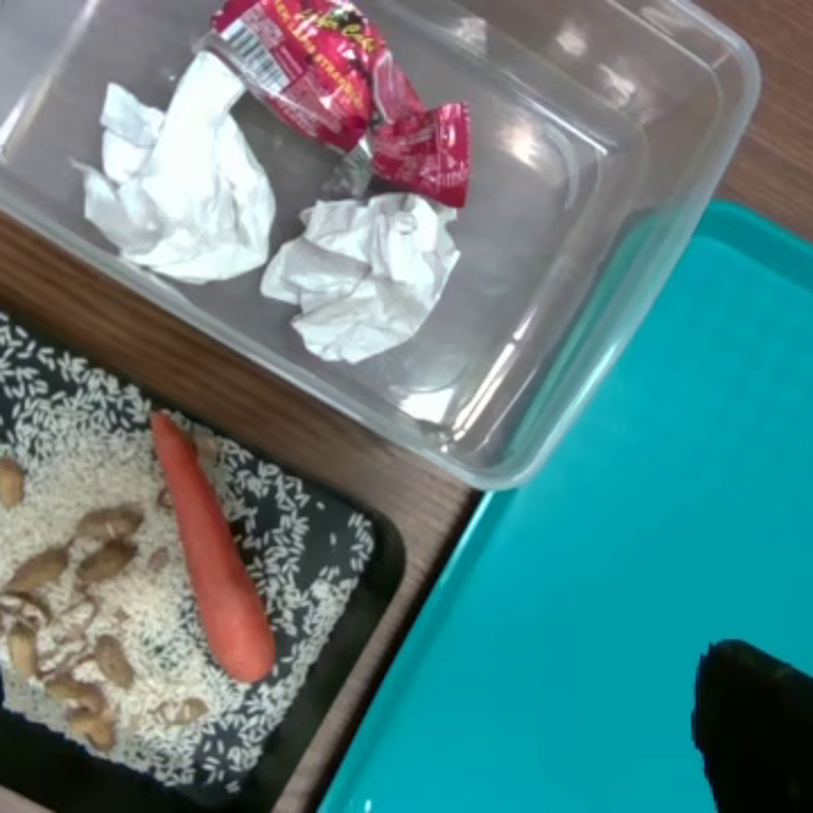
The lateral move that lines the hand up with the bare teal serving tray at (796, 497) is 22 centimeters to the right.
The lateral shift required before the jaws line up with the red wrapper at (310, 55) is 2 centimeters to the left.
Relative to the gripper, the carrot at (229, 606) is on the left.
